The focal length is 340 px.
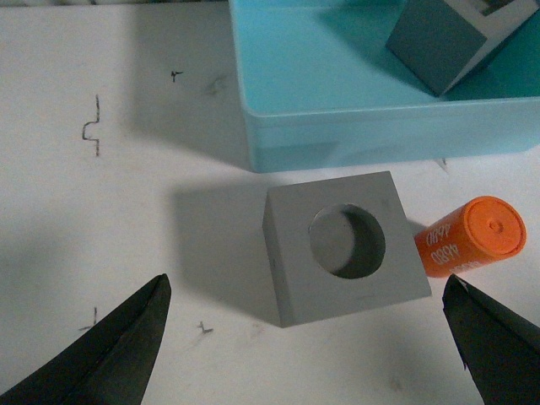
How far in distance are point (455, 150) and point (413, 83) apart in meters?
0.101

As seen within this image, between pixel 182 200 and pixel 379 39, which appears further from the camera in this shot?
pixel 379 39

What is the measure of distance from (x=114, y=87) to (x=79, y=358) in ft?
1.118

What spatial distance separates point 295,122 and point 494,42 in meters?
0.234

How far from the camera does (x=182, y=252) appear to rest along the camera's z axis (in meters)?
0.289

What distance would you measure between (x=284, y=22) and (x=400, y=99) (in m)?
0.161

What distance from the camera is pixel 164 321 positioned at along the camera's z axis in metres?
0.096

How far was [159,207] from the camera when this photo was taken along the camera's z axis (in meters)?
0.302

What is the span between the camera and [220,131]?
0.335 metres

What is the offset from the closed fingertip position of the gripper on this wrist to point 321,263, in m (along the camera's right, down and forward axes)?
(0.025, 0.016, 0.121)

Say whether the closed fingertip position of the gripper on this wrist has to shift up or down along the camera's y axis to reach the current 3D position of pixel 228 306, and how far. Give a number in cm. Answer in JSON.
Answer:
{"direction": "down", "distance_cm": 6.0}

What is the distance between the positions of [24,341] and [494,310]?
309 mm

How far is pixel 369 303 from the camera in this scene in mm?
204

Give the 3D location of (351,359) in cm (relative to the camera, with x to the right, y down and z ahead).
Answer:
(6.5, 12.0, 26.6)

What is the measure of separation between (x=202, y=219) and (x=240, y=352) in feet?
0.378

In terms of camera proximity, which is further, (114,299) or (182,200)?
(182,200)

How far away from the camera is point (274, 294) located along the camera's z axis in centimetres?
28.1

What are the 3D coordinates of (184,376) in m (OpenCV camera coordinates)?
(-0.065, 0.128, 0.253)

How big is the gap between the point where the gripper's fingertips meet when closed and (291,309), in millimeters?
108

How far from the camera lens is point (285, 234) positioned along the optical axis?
0.215 meters

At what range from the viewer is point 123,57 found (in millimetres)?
359

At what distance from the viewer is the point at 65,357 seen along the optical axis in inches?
2.63

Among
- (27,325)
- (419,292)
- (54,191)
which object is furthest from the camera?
(54,191)

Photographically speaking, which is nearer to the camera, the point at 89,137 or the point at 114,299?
the point at 114,299

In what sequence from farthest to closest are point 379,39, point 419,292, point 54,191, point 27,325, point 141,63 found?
1. point 379,39
2. point 141,63
3. point 54,191
4. point 27,325
5. point 419,292

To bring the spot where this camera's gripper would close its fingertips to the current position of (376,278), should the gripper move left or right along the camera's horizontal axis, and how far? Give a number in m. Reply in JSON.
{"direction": "right", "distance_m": 0.058}

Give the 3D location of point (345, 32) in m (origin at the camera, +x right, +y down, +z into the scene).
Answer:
(0.089, -0.206, 0.393)
